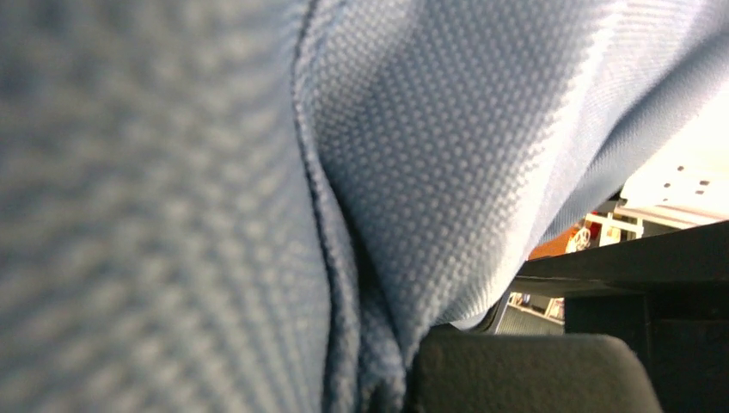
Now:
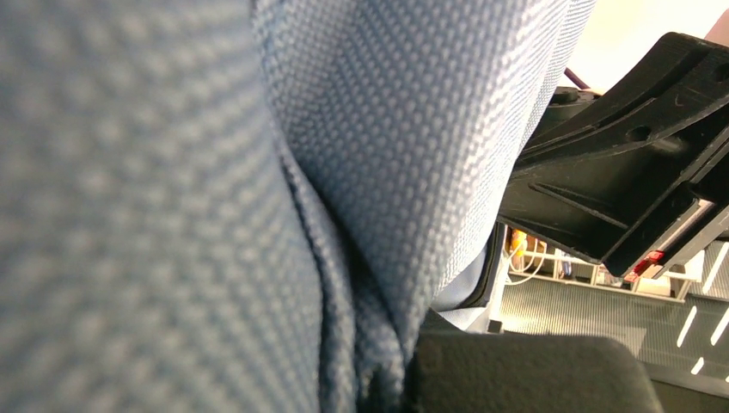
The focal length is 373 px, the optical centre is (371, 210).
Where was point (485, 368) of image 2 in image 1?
on the gripper
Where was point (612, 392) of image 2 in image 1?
on the gripper
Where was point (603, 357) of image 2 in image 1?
on the gripper
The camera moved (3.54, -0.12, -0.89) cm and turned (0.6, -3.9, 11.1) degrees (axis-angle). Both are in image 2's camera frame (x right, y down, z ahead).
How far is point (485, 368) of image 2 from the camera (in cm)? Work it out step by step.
Same point in image 1: it moves with the camera, so can't triangulate
Estimated depth: about 3.1 cm
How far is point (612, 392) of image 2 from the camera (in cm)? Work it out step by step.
Same point in image 1: it moves with the camera, so can't triangulate
Estimated depth: about 3.0 cm
